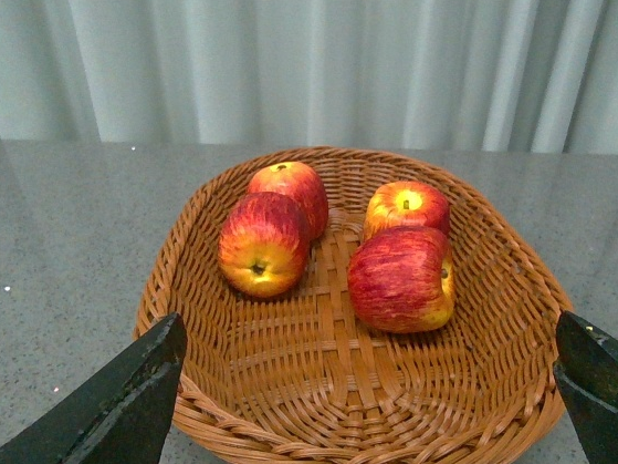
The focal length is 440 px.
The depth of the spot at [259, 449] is 7 inches.
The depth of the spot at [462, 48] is 23 inches.
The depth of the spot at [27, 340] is 12 inches.
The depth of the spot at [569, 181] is 21 inches.
